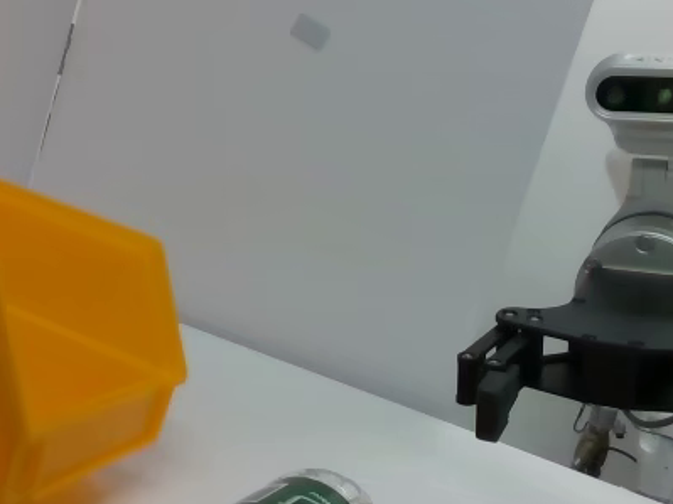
<question>Depth of the spot at [196, 477] from the viewer?
1) 0.33 m 2) 0.93 m 3) 0.55 m</question>
<answer>3</answer>
<question>Depth of the spot at [80, 489] from the viewer?
1) 0.49 m 2) 0.79 m</question>
<answer>1</answer>
<question>Depth of the spot at [660, 445] from the viewer?
1) 3.42 m 2) 0.95 m 3) 1.81 m</question>
<answer>3</answer>
<question>Depth of the spot at [260, 321] from the viewer?
1) 0.84 m 2) 0.59 m 3) 0.42 m 4) 0.29 m</question>
<answer>1</answer>
<question>Depth of the spot at [289, 108] from the viewer?
1) 0.82 m 2) 0.38 m</question>
<answer>1</answer>
<question>Depth of the spot at [255, 113] from the viewer?
1) 0.83 m 2) 0.54 m</question>
<answer>1</answer>
<question>What's the z-distance of the spot at [476, 199] from the camera?
1) 3.52 m 2) 1.69 m 3) 0.81 m</question>
<answer>3</answer>
